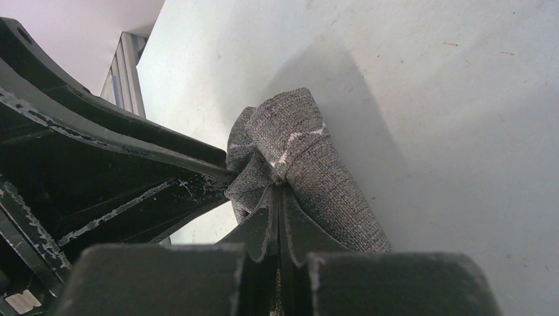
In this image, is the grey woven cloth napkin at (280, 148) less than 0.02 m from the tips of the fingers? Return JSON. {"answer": false}
